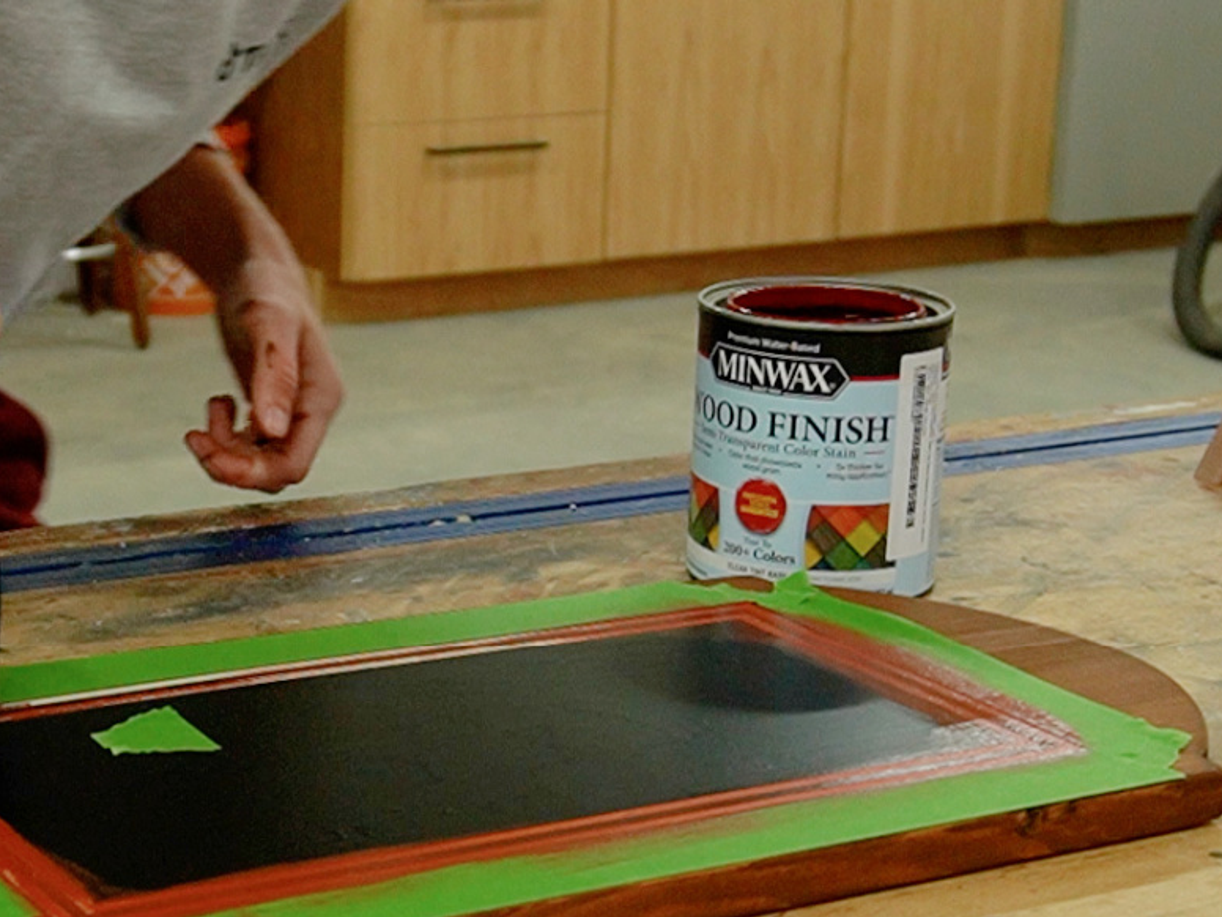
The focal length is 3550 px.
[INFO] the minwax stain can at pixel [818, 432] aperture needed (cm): 10.2
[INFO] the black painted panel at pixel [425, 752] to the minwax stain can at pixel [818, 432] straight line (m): 0.275
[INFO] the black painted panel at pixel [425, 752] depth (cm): 124.1
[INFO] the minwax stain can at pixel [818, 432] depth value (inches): 56.2
